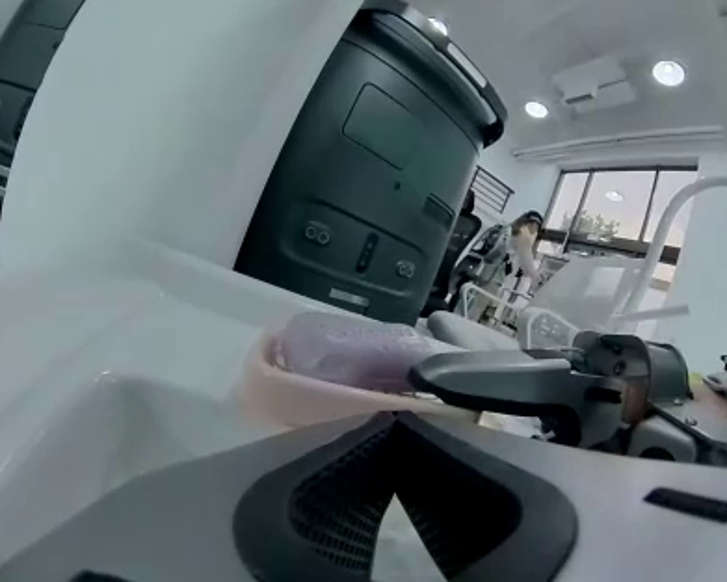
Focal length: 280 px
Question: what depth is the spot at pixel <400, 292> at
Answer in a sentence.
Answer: Looking through the camera, the spot at pixel <400, 292> is about 26.0 in away.

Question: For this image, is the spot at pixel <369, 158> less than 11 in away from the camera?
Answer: no

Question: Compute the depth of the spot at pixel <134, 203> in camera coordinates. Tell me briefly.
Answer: The depth of the spot at pixel <134, 203> is 7.2 in.

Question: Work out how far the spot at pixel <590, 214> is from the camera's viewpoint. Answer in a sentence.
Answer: As far as I can tell, the spot at pixel <590, 214> is 180.9 in from the camera.

